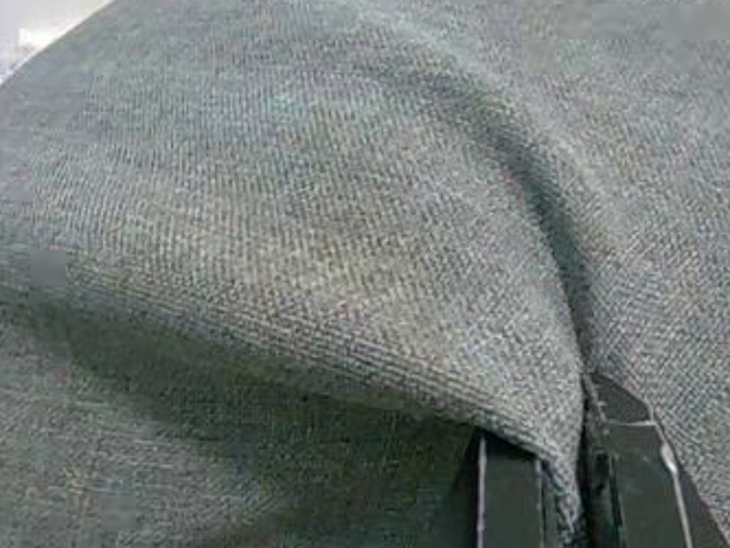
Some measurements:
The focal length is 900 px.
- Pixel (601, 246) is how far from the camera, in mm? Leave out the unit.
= 110
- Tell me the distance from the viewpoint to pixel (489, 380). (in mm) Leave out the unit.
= 86
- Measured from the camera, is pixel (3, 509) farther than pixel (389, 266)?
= Yes.
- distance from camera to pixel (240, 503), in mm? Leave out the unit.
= 111
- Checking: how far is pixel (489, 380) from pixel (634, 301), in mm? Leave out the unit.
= 32
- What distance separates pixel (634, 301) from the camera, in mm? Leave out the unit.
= 108
